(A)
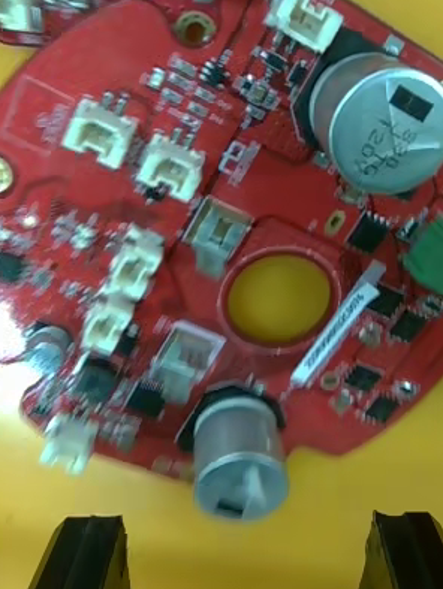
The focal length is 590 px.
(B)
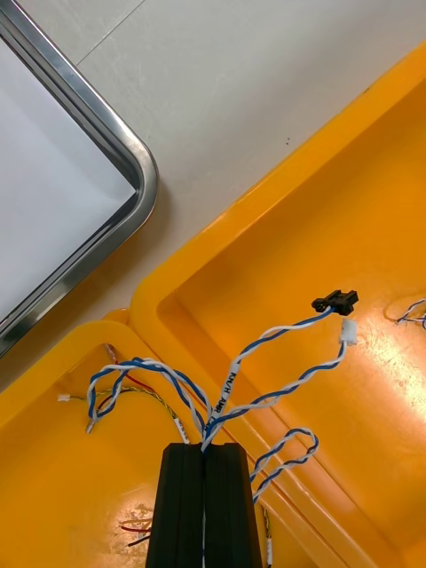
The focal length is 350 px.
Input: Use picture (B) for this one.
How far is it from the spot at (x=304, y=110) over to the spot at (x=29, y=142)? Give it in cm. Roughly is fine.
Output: approx. 20 cm
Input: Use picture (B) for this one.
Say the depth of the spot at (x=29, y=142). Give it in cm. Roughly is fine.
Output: approx. 25 cm
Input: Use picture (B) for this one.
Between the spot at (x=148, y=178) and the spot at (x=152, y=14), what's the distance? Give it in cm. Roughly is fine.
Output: approx. 12 cm
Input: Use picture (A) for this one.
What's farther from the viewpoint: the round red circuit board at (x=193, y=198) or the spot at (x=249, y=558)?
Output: the spot at (x=249, y=558)
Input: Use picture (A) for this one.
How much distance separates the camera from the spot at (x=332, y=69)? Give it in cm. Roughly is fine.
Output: approx. 8 cm
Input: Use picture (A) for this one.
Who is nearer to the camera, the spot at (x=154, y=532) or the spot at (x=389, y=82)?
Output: the spot at (x=389, y=82)
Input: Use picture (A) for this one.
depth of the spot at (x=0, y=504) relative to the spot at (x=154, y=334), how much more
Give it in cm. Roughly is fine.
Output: approx. 3 cm
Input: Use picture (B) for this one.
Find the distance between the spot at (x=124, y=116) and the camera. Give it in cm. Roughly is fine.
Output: approx. 25 cm
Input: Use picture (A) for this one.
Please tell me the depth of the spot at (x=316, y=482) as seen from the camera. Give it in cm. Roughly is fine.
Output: approx. 13 cm
